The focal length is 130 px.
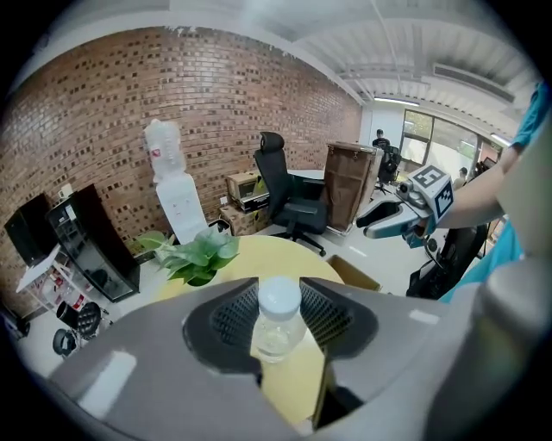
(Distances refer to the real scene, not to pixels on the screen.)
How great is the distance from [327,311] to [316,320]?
0.02 meters

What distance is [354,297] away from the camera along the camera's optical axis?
6.7cm

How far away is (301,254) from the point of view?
17.16 inches

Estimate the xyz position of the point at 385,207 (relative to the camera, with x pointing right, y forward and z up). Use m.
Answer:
(0.214, 0.221, 0.023)

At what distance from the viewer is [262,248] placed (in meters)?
0.45

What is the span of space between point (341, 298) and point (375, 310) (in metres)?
0.02

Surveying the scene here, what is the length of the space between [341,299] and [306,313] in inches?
1.75

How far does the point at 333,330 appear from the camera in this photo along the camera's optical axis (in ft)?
0.22

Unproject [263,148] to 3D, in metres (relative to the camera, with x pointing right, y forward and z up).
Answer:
(-0.122, 0.936, 0.546)

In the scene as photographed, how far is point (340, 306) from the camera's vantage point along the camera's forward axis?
6.5 centimetres

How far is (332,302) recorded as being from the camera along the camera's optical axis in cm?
7.0

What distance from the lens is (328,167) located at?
128.9 centimetres

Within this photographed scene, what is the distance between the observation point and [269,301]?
96mm

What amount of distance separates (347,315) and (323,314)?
0.02 meters

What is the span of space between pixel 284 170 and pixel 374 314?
123.1 centimetres

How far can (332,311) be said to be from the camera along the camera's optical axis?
0.07 metres

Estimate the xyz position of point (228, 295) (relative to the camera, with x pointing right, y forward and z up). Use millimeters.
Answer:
(-32, 73, -49)
